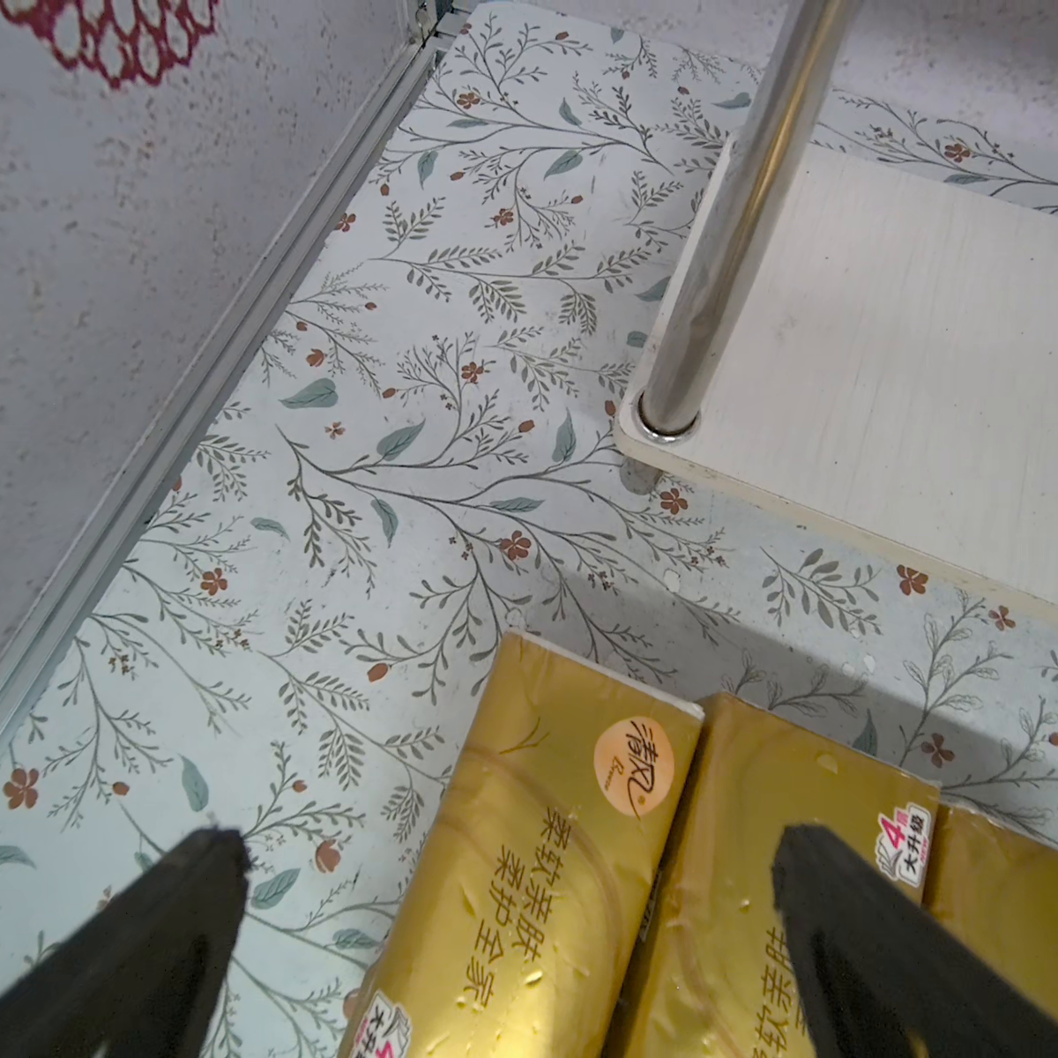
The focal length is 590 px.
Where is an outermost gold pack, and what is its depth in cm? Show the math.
Position in the image: (498, 972)
Opposite edges: (425, 842), (637, 928)
Size in pixels = √((637 - 425)² + (928 - 842)²) = 229 px
Real size ≈ 7.7 cm
Depth = focal length × real size / size in pixels = 590 × 7.7 / 229 = 19.8 cm
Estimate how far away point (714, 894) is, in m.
0.20
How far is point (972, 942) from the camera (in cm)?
19.4
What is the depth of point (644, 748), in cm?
21.5
